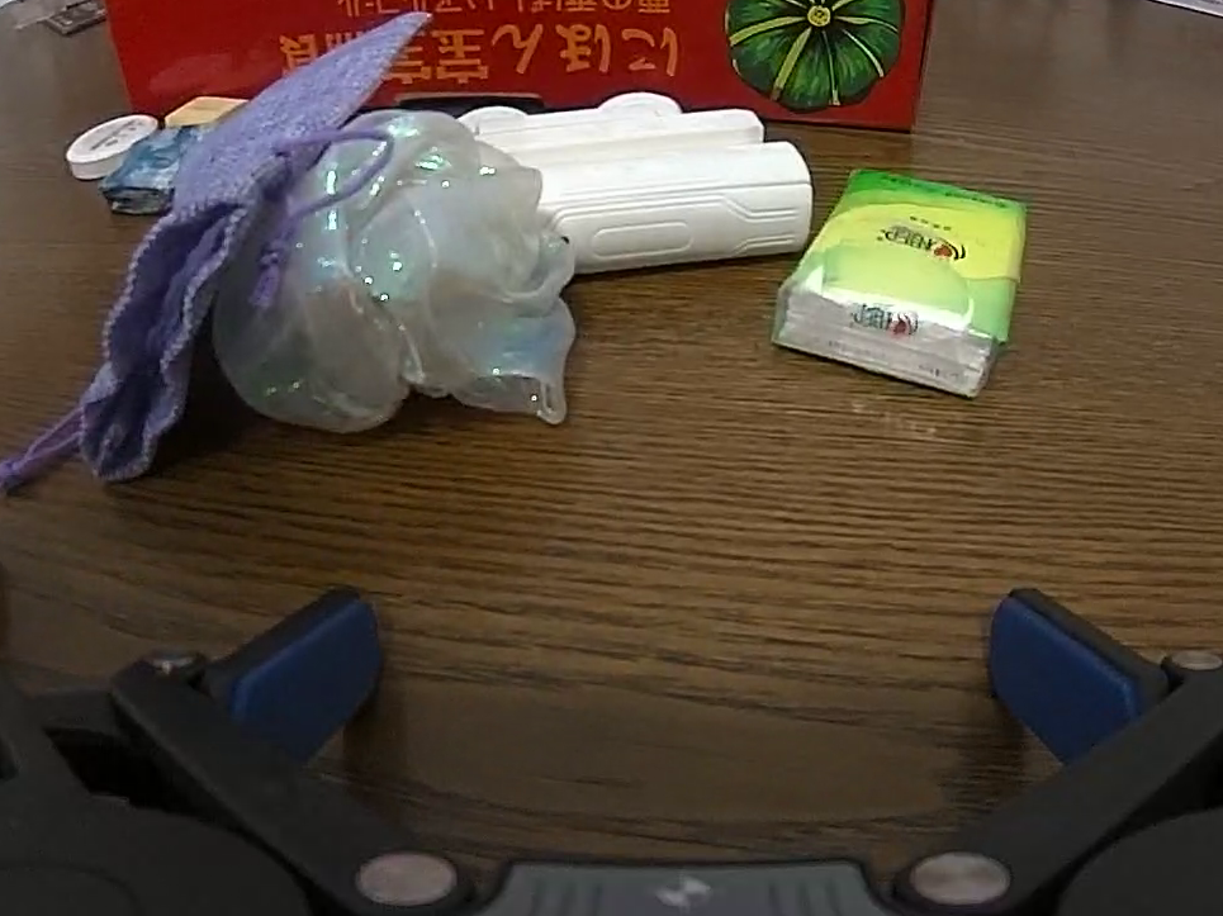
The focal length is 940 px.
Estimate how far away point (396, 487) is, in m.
0.18
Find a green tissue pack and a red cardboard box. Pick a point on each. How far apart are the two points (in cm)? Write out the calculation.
Green tissue pack: pixel (902, 279), depth ≈ 20.6 cm
Red cardboard box: pixel (522, 38), depth ≈ 30.7 cm
Offset in the image plane ≈ 14.2 cm
Depth offset = 30.7 - 20.6 = 10.1 cm
Total distance = √(offset in the image plane² + depth offset²) = √(14.2² + 10.1²) = 17.4 cm
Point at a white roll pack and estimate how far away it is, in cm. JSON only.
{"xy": [674, 203], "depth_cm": 22.9}
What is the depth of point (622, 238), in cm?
23.0
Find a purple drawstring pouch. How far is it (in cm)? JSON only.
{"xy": [218, 254], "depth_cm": 14.7}
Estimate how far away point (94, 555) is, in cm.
16.4
